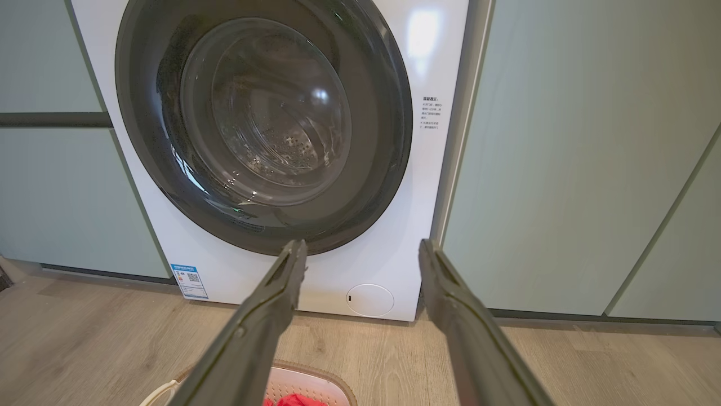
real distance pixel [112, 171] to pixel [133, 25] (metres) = 0.316
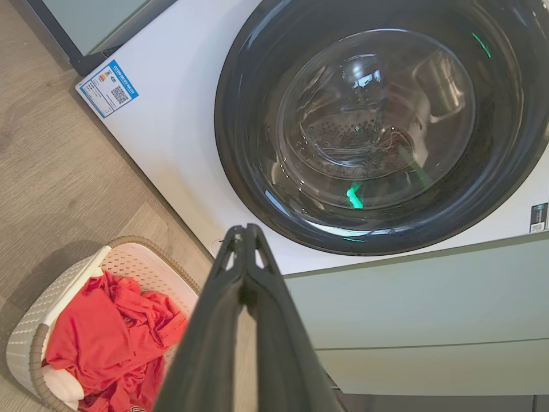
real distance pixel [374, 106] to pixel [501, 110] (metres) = 0.161
